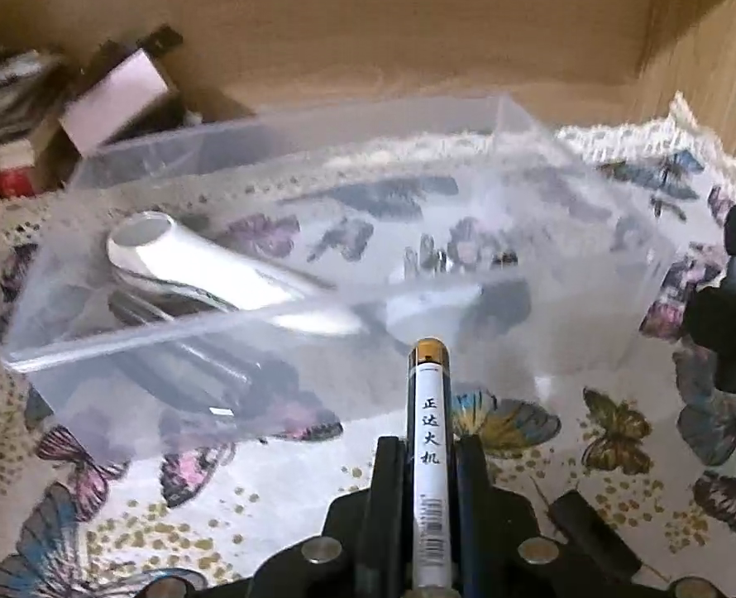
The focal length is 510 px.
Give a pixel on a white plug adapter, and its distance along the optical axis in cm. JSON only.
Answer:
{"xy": [432, 307], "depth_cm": 17.1}

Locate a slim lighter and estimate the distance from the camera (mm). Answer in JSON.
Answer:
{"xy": [429, 452], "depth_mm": 103}

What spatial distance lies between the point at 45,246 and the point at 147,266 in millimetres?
63

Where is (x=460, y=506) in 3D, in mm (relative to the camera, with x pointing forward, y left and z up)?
(87, -16, -38)

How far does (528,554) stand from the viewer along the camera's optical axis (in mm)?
69

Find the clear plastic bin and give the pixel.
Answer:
(299, 319)

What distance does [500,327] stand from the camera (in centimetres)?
19.0

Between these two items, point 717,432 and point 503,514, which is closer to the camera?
point 503,514

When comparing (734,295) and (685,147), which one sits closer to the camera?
(734,295)

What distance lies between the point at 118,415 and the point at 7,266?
183 millimetres

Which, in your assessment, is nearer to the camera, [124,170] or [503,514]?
[503,514]

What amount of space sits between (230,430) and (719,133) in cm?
43.7

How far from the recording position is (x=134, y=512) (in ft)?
0.583

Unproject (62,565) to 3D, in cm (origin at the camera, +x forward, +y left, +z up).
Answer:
(15.6, 12.7, -10.3)

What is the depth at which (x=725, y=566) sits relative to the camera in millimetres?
148

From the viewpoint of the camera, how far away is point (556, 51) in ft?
1.344

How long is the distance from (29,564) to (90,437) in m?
0.065

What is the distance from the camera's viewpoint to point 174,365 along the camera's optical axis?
160 mm

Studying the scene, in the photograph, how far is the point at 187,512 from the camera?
0.179 meters

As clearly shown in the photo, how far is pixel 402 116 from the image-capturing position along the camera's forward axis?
0.944 feet
